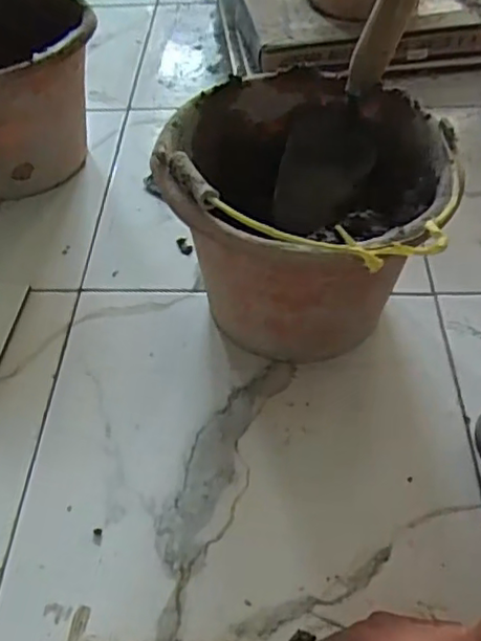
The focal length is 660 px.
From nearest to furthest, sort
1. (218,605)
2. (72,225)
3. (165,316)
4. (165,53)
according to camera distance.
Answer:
1. (218,605)
2. (165,316)
3. (72,225)
4. (165,53)

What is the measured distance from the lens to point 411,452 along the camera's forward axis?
1.989 ft

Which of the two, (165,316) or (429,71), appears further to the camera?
(429,71)

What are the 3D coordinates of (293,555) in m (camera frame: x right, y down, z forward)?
(0.043, 0.191, 0.544)

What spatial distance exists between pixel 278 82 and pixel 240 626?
1.721 feet

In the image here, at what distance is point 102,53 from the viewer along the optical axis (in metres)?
1.174

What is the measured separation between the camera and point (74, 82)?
2.686 feet

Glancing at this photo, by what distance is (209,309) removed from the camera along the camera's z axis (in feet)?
2.350

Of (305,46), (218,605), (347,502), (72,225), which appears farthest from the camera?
(305,46)

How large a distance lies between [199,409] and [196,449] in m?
0.047

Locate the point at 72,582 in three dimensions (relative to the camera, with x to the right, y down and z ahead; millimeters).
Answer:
(-135, 211, 532)

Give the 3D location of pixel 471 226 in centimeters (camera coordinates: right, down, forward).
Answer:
(28.0, -11.4, 81.6)

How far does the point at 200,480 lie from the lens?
58.6 cm

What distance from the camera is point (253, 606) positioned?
51.7 centimetres

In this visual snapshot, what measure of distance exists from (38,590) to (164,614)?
10.4 cm

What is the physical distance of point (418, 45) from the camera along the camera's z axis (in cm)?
104.0

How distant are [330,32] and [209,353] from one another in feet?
2.049

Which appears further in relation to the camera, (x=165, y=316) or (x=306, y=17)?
(x=306, y=17)

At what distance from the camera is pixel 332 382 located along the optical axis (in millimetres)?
655

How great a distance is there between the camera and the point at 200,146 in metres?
0.691

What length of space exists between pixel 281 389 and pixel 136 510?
0.602ft

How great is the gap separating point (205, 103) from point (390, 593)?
19.17 inches
